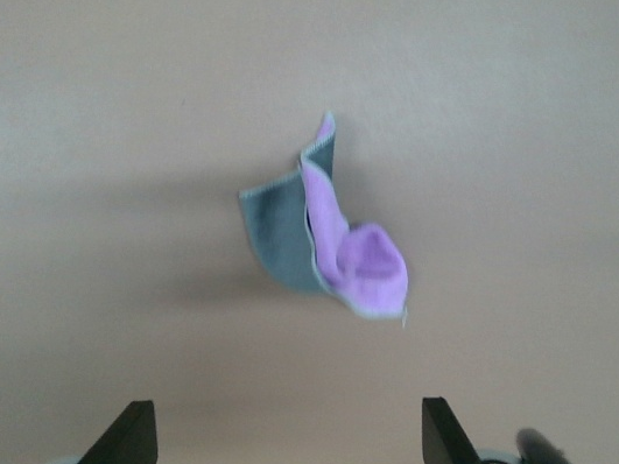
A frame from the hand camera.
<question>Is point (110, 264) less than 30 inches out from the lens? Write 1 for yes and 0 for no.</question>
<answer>1</answer>
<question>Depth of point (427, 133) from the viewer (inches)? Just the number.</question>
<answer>16.8</answer>
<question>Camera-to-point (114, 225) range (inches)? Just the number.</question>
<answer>18.0</answer>
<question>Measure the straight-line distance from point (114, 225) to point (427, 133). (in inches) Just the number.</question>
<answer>12.7</answer>
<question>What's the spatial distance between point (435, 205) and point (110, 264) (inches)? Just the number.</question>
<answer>13.2</answer>
